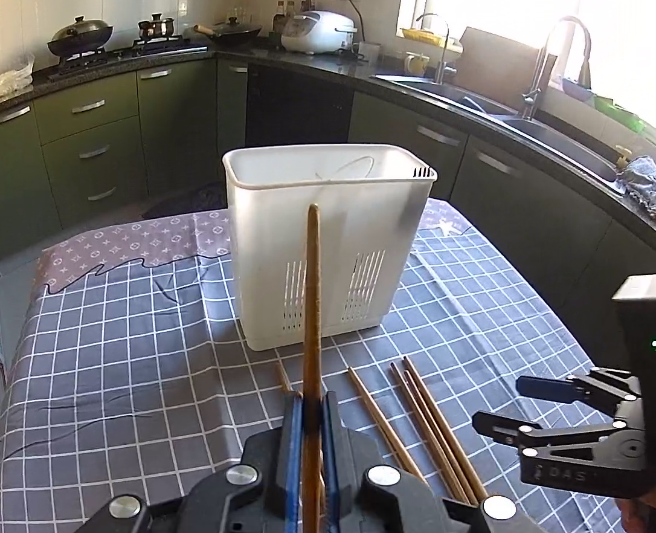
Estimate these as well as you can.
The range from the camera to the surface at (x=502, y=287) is 42.9 cm.
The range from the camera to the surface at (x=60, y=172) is 128.9 cm.
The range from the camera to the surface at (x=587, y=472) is 13.4 cm.
